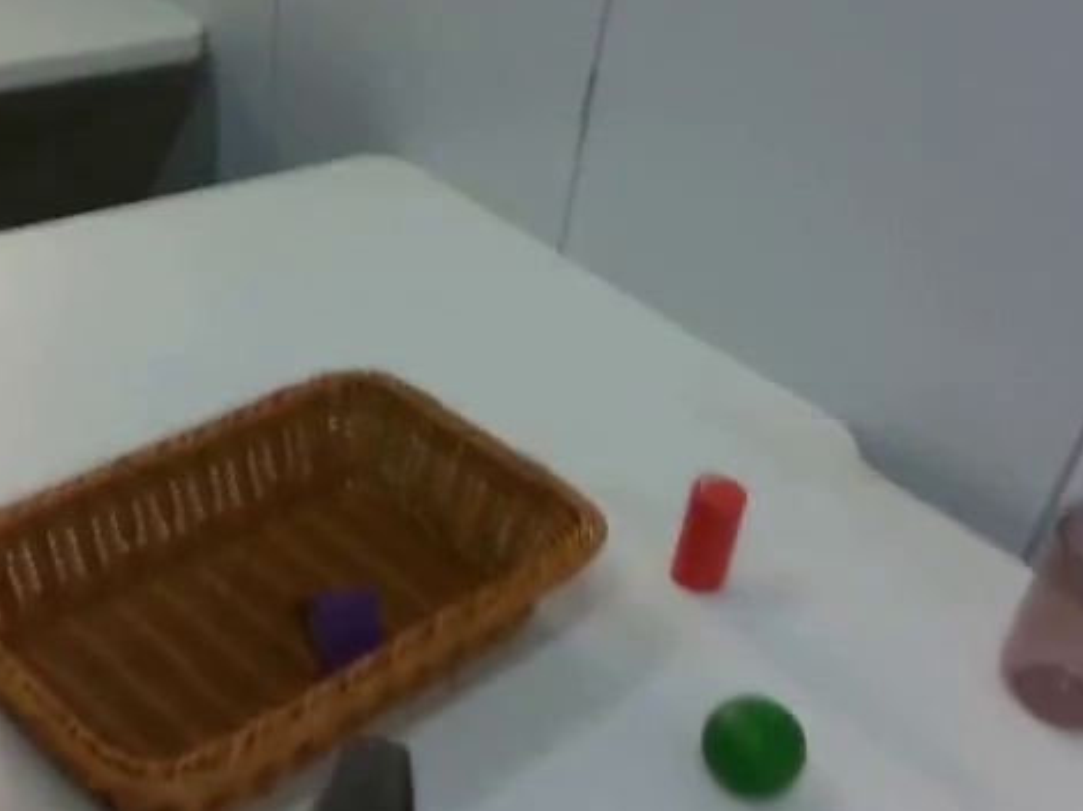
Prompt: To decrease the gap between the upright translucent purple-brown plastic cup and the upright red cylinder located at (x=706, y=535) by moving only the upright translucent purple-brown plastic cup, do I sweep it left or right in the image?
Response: left

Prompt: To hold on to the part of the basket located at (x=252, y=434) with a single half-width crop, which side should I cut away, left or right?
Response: right

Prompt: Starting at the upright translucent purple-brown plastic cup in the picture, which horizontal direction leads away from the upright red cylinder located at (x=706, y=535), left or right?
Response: right

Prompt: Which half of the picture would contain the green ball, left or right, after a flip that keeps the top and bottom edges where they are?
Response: left

